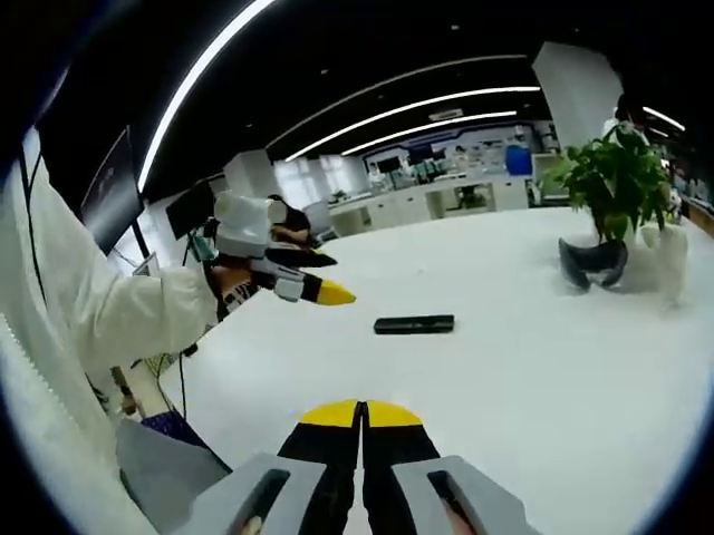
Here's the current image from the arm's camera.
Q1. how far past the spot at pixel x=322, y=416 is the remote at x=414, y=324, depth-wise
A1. Approximately 32.5 centimeters.

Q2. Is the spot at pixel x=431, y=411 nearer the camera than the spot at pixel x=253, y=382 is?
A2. yep

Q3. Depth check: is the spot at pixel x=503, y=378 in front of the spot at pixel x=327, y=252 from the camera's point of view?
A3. yep

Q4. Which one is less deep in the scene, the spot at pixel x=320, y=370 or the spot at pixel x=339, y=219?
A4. It's the spot at pixel x=320, y=370.

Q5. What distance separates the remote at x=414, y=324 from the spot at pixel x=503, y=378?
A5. I'd say 18.9 centimeters.

